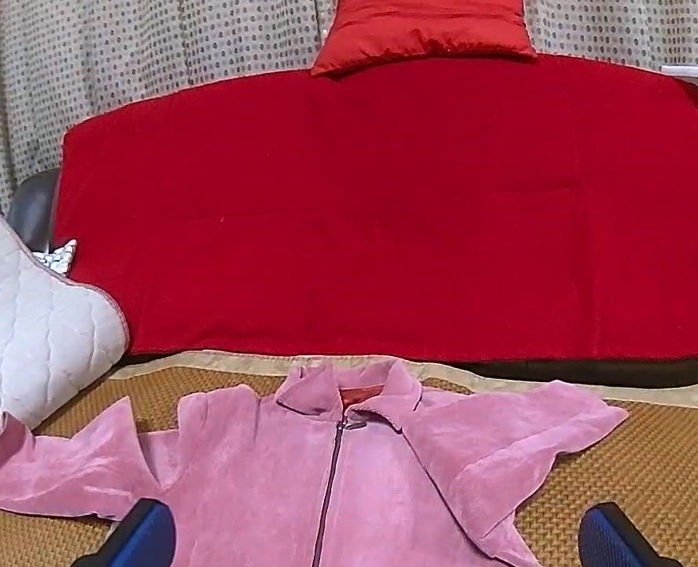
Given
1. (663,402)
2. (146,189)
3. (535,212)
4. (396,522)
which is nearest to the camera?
(396,522)

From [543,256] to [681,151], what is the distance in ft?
1.120

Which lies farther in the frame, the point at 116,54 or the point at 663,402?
the point at 116,54

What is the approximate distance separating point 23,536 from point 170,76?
104.2 cm

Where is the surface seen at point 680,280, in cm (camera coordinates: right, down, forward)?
(51.7, -2.3, 63.3)

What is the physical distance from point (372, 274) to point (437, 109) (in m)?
0.303

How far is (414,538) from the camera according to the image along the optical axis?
1.231 ft

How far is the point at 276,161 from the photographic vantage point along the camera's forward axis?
835 mm

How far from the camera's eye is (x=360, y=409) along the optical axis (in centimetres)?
53.8

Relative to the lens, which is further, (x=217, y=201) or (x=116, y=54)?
(x=116, y=54)

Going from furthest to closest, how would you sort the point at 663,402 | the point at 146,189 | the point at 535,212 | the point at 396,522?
the point at 146,189
the point at 535,212
the point at 663,402
the point at 396,522

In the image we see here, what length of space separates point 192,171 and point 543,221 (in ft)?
2.047

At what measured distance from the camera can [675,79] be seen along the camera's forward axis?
0.699 metres

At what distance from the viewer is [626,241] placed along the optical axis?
0.664m

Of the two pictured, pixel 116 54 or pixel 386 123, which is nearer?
pixel 386 123

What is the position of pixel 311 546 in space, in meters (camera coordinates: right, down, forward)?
(-0.035, 0.229, 0.381)

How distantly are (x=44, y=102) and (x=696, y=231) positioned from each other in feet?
5.141

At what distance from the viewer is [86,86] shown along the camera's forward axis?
1098 mm

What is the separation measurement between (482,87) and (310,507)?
0.693 metres

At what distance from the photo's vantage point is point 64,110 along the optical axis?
44.40 inches

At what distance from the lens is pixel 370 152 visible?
2.605ft

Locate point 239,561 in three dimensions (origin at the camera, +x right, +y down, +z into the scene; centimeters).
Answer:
(-10.0, 24.1, 37.0)

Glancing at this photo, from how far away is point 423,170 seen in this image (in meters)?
0.764
